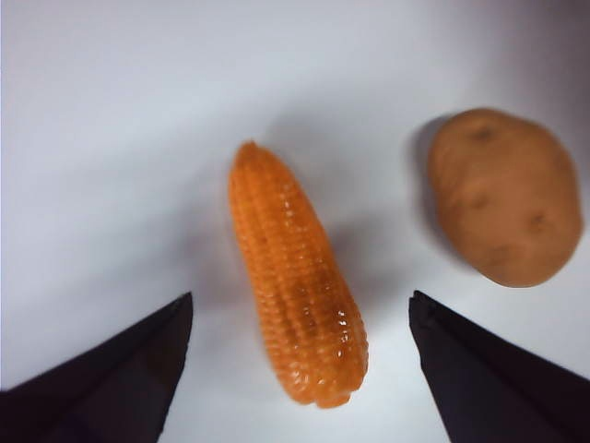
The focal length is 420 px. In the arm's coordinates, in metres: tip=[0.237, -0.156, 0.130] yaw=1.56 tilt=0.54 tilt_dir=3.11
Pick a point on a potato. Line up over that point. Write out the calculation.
Potato: at (502, 175)
Where the gripper would land: (300, 305)
Offset right in the image ≈ 0.092 m
Offset up in the image ≈ 0.058 m
Image right, in the arm's axes = (cos(yaw), sin(yaw)) = (cos(1.56), sin(1.56)) = (0.011, 1.000)
Image up, in the arm's axes = (-sin(yaw), cos(yaw)) = (-1.000, 0.011)
Move = offset right * image right + offset up * image up = 0.092 * (0.011, 1.000) + 0.058 * (-1.000, 0.011) = (-0.057, 0.093) m
New position = tip + move = (0.237, -0.156) + (-0.057, 0.093) = (0.180, -0.063) m
Length of the move = sqrt((-0.057)^2 + 0.093^2) = 0.109 m
Lined up to begin with (within 0.02 m)? 0.109 >= 0.02, so no
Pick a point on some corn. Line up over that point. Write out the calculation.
Corn: at (312, 328)
Where the gripper would land: (300, 305)
Offset right in the image ≈ 0.005 m
Offset up in the image ≈ -0.010 m
Image right, in the arm's axes = (cos(yaw), sin(yaw)) = (cos(1.56), sin(1.56)) = (0.011, 1.000)
Image up, in the arm's axes = (-sin(yaw), cos(yaw)) = (-1.000, 0.011)
Move = offset right * image right + offset up * image up = 0.005 * (0.011, 1.000) + (-0.010) * (-1.000, 0.011) = (0.010, 0.005) m
New position = tip + move = (0.237, -0.156) + (0.010, 0.005) = (0.247, -0.151) m
Length of the move = sqrt(0.010^2 + 0.005^2) = 0.011 m
Lined up to begin with (within 0.02 m)? 0.011 < 0.02, so yes
